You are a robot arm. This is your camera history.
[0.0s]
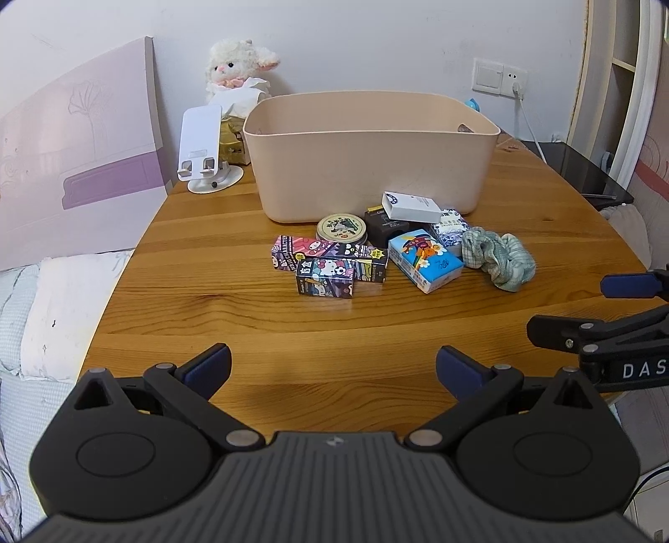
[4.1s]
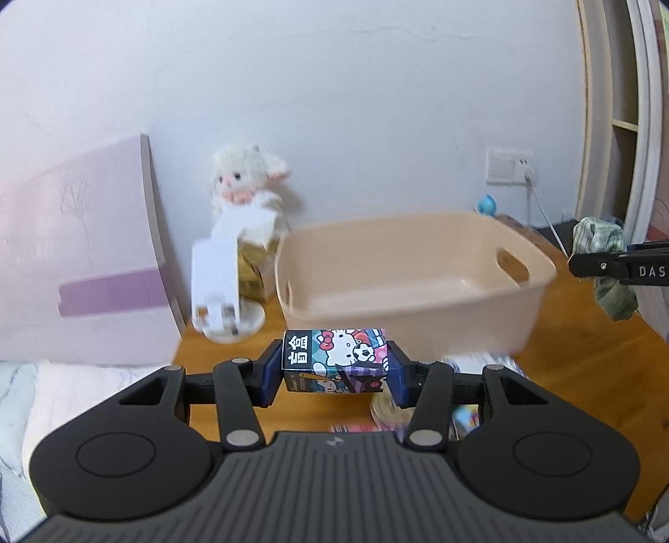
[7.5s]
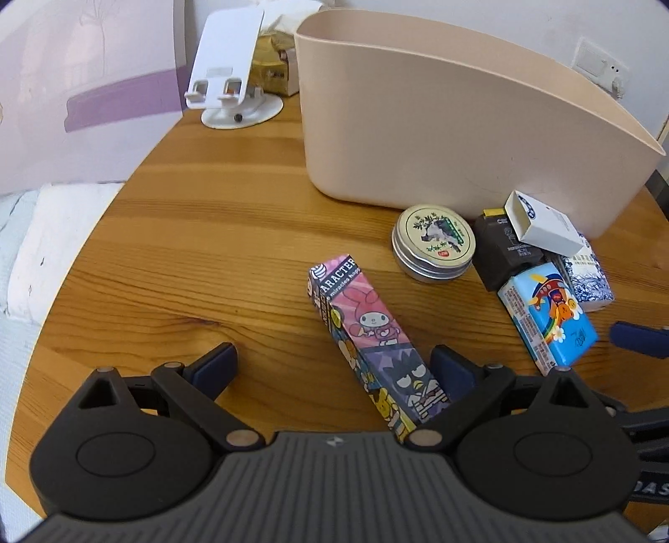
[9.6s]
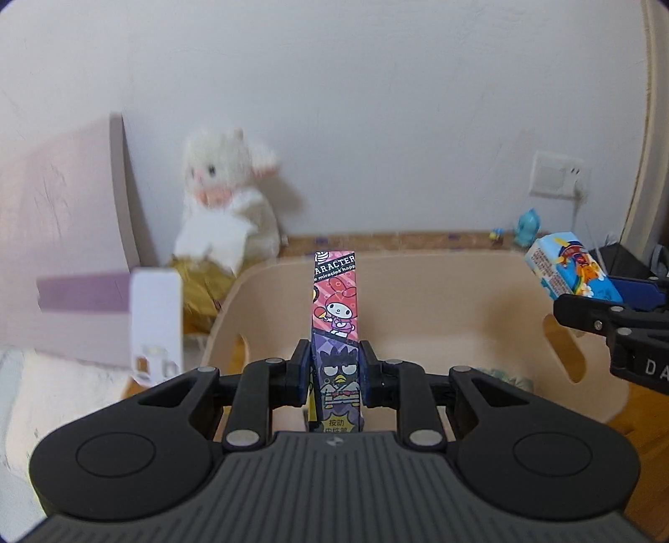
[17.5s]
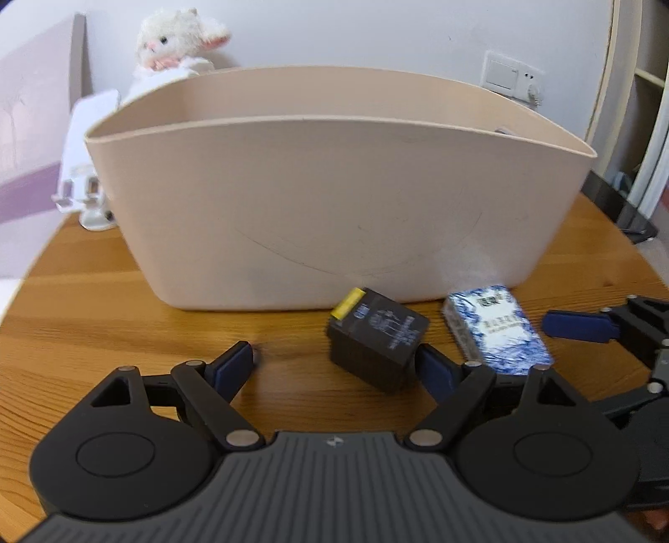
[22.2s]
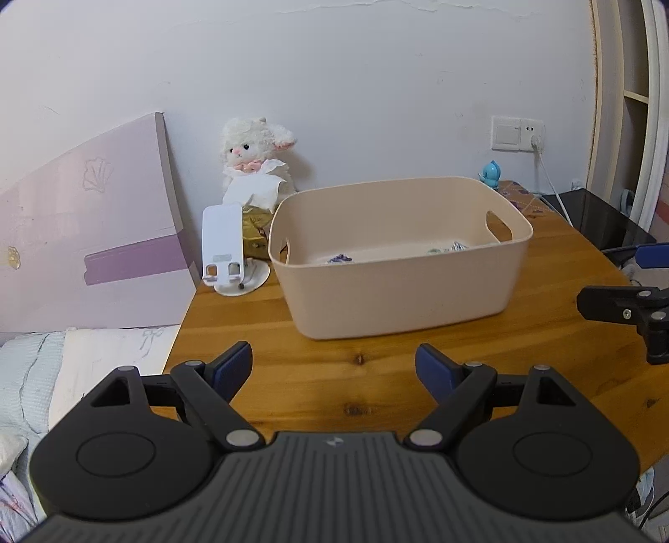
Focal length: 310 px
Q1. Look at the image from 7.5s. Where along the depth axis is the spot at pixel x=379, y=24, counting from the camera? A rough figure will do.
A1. ~9 in.

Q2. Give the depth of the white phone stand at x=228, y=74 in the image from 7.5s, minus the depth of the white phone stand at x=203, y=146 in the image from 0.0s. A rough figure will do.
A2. -6 in.

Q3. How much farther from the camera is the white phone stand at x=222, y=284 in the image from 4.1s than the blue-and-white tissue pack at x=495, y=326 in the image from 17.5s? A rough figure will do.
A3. 9 in.

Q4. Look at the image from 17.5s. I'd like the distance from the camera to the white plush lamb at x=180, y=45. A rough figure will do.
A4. ~13 in.

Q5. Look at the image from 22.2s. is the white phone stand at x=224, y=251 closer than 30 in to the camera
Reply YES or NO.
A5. YES.

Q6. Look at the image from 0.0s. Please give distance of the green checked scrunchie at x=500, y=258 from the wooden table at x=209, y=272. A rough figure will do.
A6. ~11 in.

